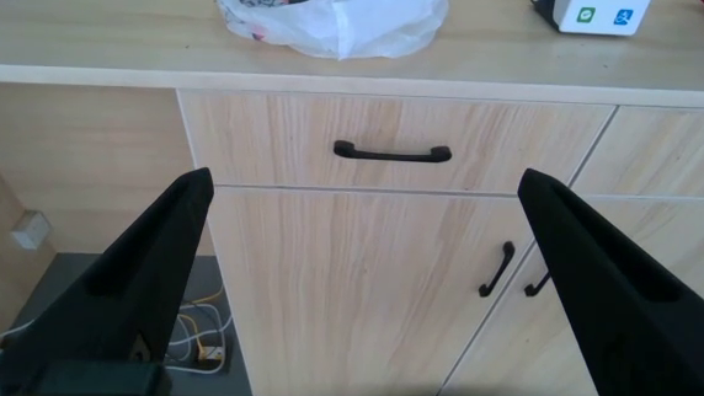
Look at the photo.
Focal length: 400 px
Query: distance from the spot at pixel (x=296, y=106) to the drawer handle seen at (x=392, y=154)? No need to be exact. Answer in a sentence.
Result: They're about 12 cm apart.
Query: Between the spot at pixel (x=623, y=182) and the spot at pixel (x=600, y=97), which is at greater depth? Answer in a sentence.
Result: The spot at pixel (x=623, y=182) is further away.
Query: From this vantage point, how far off is the drawer handle seen at (x=392, y=154)? No need to be exact. Answer in a sentence.
Result: The depth is 45 cm.
Query: Can you tell how far the spot at pixel (x=624, y=69) is from the camera? No need to be exact. Answer in a sentence.
Result: I'd say 45 cm.
Query: Looking at this photo, what's the depth of the spot at pixel (x=601, y=71)? No need to be exact. Answer in a sentence.
Result: The depth is 44 cm.
